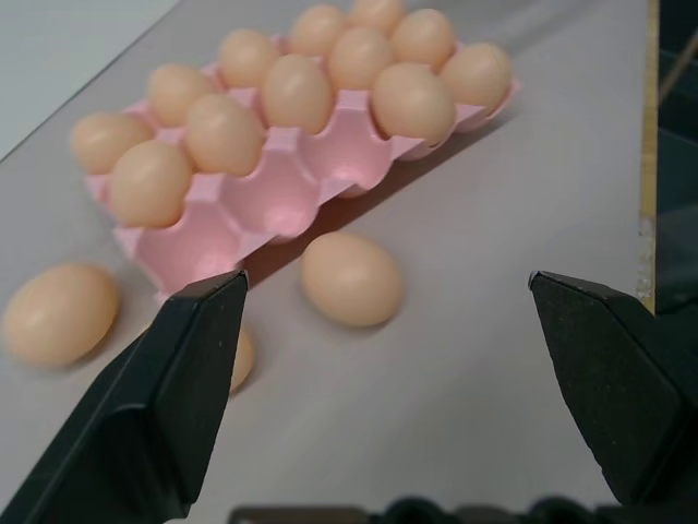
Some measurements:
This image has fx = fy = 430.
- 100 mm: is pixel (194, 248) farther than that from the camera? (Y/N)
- Y
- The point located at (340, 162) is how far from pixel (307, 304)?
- 80 mm
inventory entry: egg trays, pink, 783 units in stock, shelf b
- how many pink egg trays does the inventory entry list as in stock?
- the entry lists 783 units in stock.
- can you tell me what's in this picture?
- a pink tray partly filled with light brown eggs sits on a pale grey surface with a few loose eggs nearby, seen between two dark gripper fingers.
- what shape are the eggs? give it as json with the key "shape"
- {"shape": "oval"}
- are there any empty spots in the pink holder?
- yes, a few
